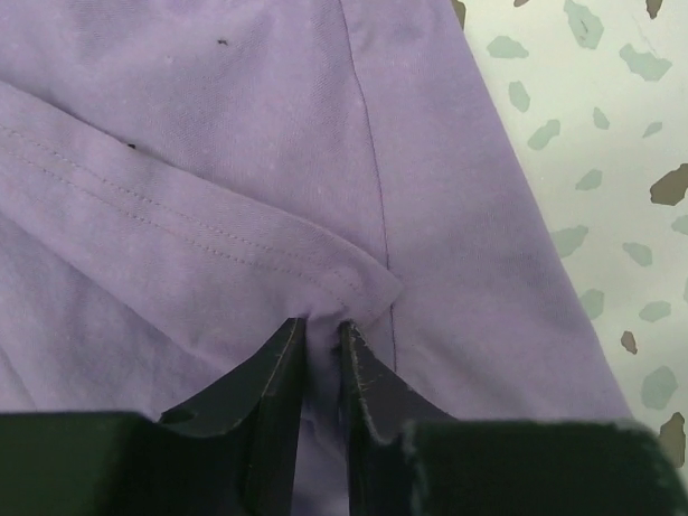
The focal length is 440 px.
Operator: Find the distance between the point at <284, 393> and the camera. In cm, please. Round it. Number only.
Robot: 9
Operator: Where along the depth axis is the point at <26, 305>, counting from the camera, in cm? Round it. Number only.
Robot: 15
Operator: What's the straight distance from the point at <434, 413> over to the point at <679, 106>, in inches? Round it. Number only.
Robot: 6
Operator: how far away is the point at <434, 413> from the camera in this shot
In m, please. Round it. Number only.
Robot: 0.08
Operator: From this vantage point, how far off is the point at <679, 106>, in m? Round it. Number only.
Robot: 0.16
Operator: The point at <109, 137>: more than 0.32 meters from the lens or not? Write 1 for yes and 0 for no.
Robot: 0
